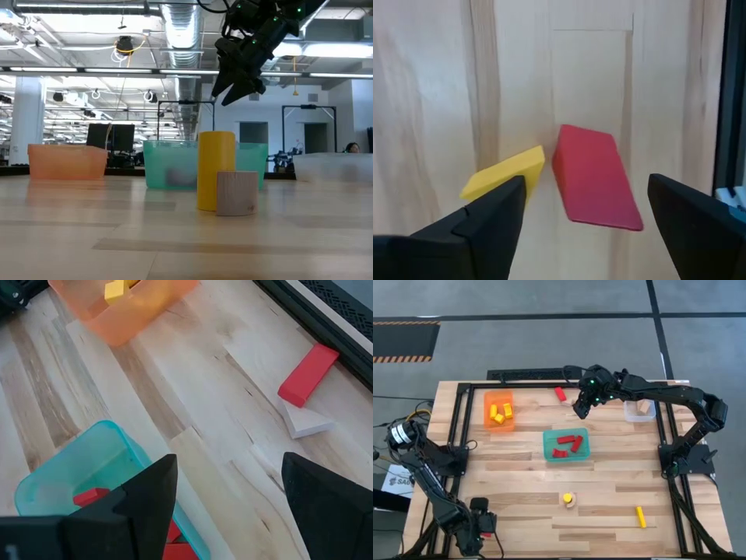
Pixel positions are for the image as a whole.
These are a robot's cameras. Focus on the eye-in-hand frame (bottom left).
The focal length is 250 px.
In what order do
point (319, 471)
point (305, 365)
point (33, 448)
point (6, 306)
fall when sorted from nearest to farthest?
point (319, 471), point (305, 365), point (33, 448), point (6, 306)

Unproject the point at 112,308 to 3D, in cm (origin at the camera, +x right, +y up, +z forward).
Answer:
(-9.3, 14.0, 32.5)

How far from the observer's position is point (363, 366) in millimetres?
260

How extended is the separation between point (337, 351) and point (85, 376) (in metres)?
0.337

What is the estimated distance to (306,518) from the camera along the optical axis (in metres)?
0.080

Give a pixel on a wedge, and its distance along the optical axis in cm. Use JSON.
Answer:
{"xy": [308, 423], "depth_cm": 24.3}

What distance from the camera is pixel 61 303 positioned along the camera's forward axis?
1.458 ft

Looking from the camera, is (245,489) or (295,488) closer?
(295,488)

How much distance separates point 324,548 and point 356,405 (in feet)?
0.819

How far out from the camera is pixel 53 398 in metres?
0.381

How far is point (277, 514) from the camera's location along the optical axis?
25.2cm

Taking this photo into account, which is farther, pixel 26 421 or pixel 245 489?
pixel 26 421

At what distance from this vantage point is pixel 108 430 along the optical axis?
278 millimetres

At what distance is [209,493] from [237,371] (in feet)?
0.503

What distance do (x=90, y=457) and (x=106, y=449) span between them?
19 millimetres

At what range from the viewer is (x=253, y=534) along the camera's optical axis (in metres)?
0.252

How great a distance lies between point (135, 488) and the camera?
0.239 ft

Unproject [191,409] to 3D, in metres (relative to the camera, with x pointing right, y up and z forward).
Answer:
(0.006, 0.013, 0.316)
